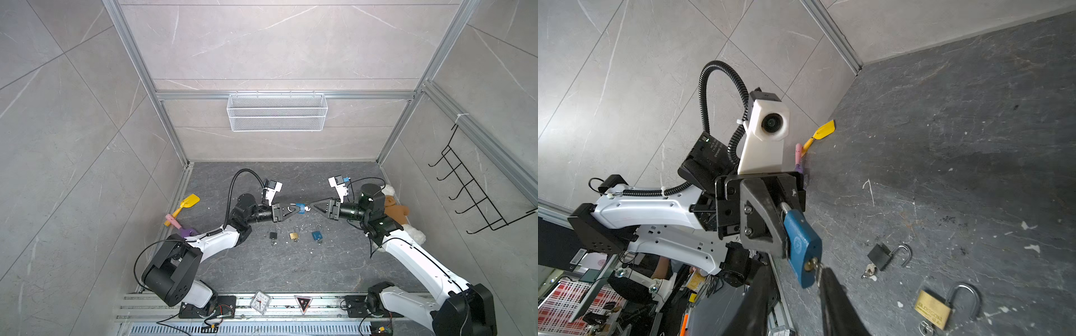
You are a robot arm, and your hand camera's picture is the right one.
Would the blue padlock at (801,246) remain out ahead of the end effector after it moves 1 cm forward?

yes

